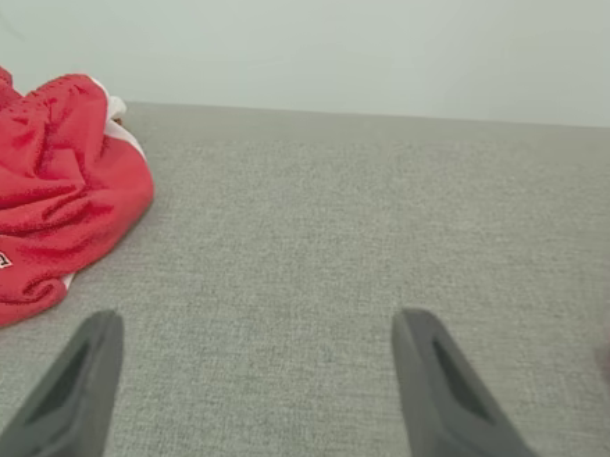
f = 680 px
Between the point at (594, 289) and the point at (281, 111), the more distant from the lens is the point at (281, 111).
In the real scene, the point at (107, 211) and the point at (159, 366) are separated by 8.5 centimetres, point to point.
From the lens, the point at (104, 264) is about 28.3 centimetres away.
Between the point at (281, 111) and the point at (594, 289), the distance is 24.9 centimetres.
The point at (541, 275) has a depth from the camera of 28.9 centimetres.
Depth comparison of the point at (343, 45) and the point at (159, 366): the farther is the point at (343, 45).
